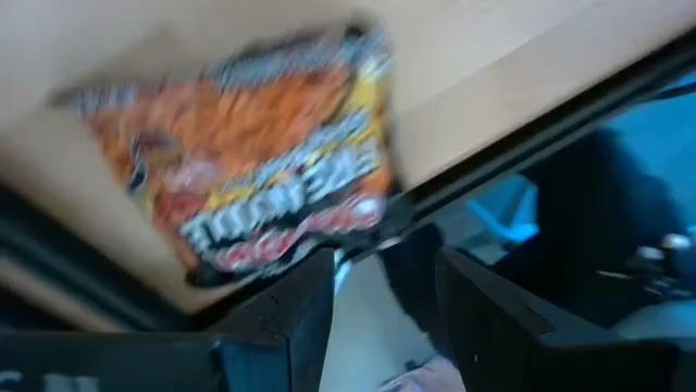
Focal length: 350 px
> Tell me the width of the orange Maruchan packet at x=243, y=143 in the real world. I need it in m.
Around 0.120m.
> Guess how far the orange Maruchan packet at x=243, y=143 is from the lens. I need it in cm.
Around 14.7cm.
